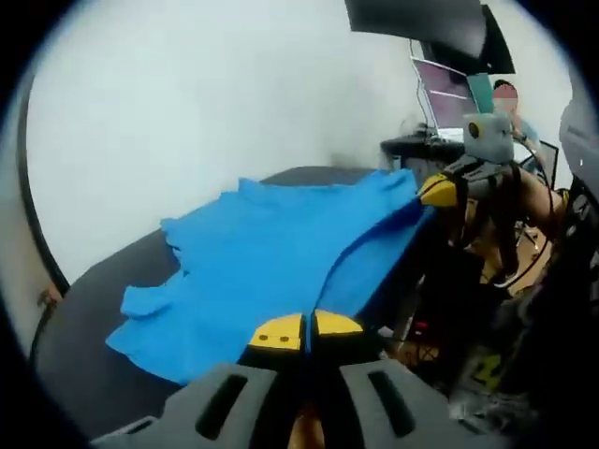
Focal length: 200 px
Which has the larger distance to the camera, the spot at (318, 124) or the spot at (333, 173)?
Answer: the spot at (318, 124)
Is the spot at (182, 194) at a shallower depth than the spot at (371, 153)?
Answer: yep
How far is the spot at (374, 94) located from the spot at (205, 117)?
Answer: 1087 mm
Estimate the distance from the camera to the spot at (374, 94).
Answer: 1066 mm
If I'm looking through this camera, how far away is the spot at (205, 117)?
Answer: 593 mm
Tell me how far it is between the spot at (333, 173) and the spot at (318, 124).
Answer: 432 mm
What's the distance between the spot at (371, 153) and the spot at (182, 194)?
Answer: 1108 mm
